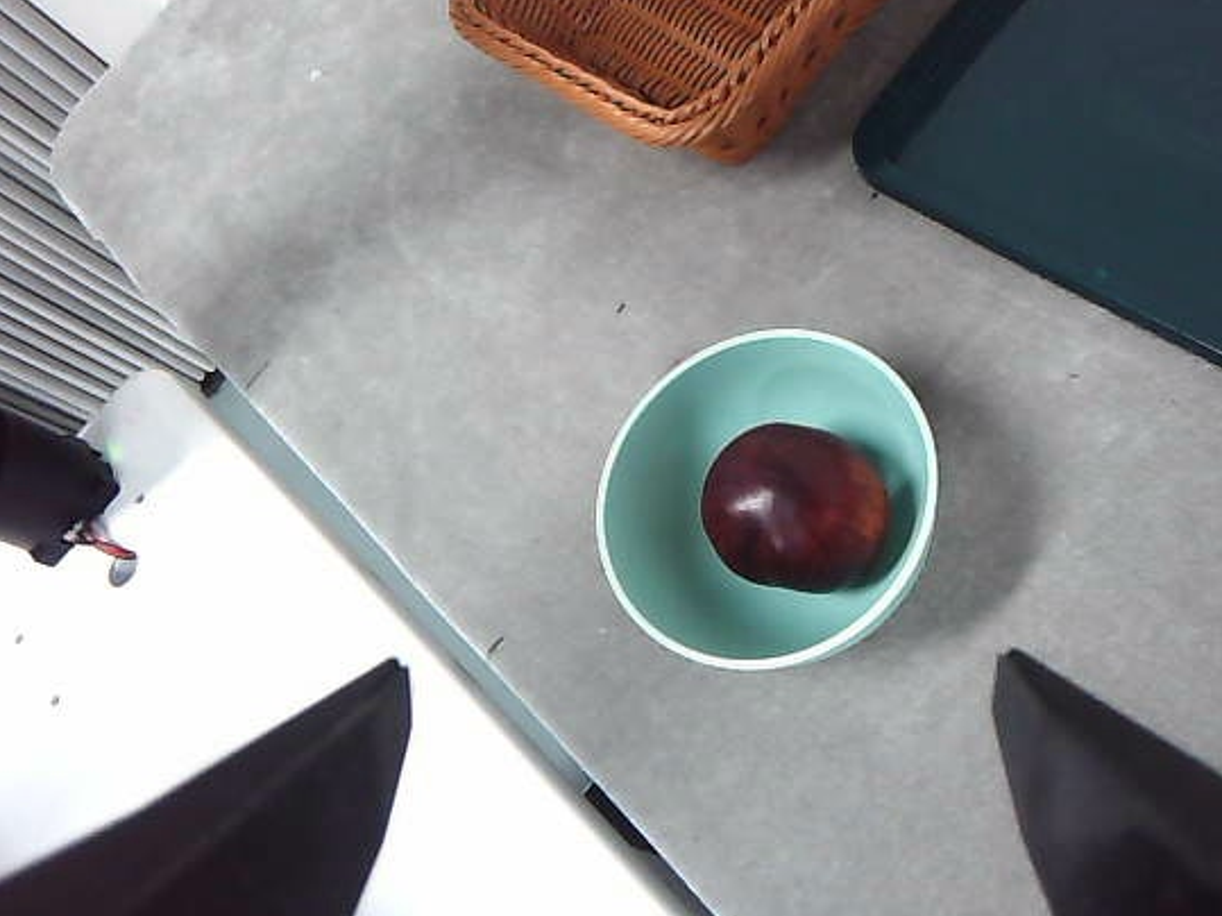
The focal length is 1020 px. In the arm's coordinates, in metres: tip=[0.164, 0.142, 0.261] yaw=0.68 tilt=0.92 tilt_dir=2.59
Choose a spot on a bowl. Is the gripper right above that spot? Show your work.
Bowl: at (642, 490)
Spot straight below the gripper: (1013, 868)
Offset right in the picture ≈ -0.104 m
Offset up in the picture ≈ 0.124 m
Picture right, in the arm's axes = (cos(yaw), sin(yaw)) = (cos(0.68), sin(0.68)) = (0.778, 0.629)
Picture up, in the arm's axes = (-sin(yaw), cos(yaw)) = (-0.629, 0.778)
Move = offset right × picture right + offset up × picture up = -0.104 × (0.778, 0.629) + 0.124 × (-0.629, 0.778) = (-0.159, 0.031) m
Goal = tip + move = (0.164, 0.142) + (-0.159, 0.031) = (0.005, 0.173) m
Distance to move = √((-0.159)² + 0.031²) = 0.162 m
Lined up (within 0.02 m)? 0.162 ≥ 0.02, so no
